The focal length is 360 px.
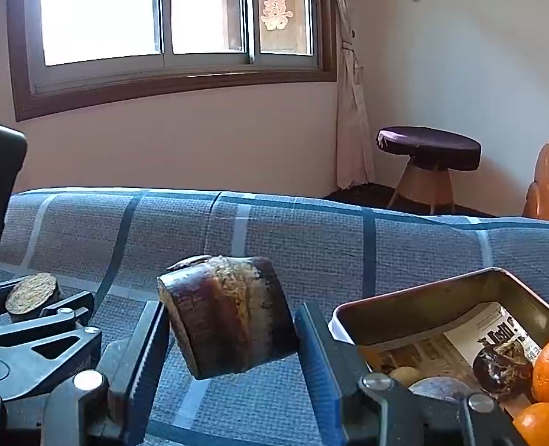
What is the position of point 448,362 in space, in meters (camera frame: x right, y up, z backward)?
(0.121, -0.094, -0.215)

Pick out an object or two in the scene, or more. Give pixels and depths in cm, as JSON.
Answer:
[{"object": "dark round fruit", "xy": [500, 369], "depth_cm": 17.4}]

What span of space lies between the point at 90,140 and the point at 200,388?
1.098m

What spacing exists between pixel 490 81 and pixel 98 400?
2.447 m

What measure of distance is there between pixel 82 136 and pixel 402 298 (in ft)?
3.700

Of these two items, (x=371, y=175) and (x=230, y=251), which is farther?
(x=371, y=175)

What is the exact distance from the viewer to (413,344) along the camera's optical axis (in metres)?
0.233

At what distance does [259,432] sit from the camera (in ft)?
0.569

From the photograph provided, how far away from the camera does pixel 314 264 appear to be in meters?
0.279

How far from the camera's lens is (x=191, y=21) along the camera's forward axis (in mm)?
1370

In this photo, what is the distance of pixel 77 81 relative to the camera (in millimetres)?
1021

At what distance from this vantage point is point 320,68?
2.079m

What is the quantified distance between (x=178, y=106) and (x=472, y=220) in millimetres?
1241

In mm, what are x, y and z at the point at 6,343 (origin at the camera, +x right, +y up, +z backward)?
(-107, -50, -112)

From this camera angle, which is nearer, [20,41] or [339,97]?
[20,41]

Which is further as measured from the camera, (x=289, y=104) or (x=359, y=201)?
(x=359, y=201)

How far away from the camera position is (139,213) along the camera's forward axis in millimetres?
308

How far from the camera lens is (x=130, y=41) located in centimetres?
116.8
